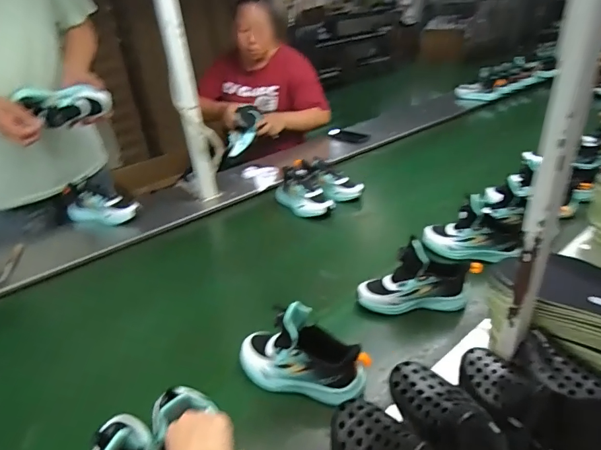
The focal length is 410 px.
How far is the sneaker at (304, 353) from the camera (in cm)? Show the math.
Edges: (257, 331), (349, 400)
Real span parallel to the image plane ≈ 18.2 cm
Span in pixels = √((349 - 257)² + (400 - 331)²) = 115 px
Depth = focal length · real span / span in pixels = 410 · 18.2 / 115 = 64.9 cm
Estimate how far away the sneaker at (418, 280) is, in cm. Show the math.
Edges: (356, 287), (465, 287)
Real span parallel to the image plane ≈ 21.0 cm
Span in pixels = 465 - 356 = 109 px
Depth = focal length · real span / span in pixels = 410 · 21.0 / 109 = 79.0 cm
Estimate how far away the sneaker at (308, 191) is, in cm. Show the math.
Edges: (282, 169), (334, 206)
Real span parallel to the image plane ≈ 19.2 cm
Span in pixels = √((334 - 282)² + (206 - 169)²) = 64 px
Depth = focal length · real span / span in pixels = 410 · 19.2 / 64 = 123.0 cm
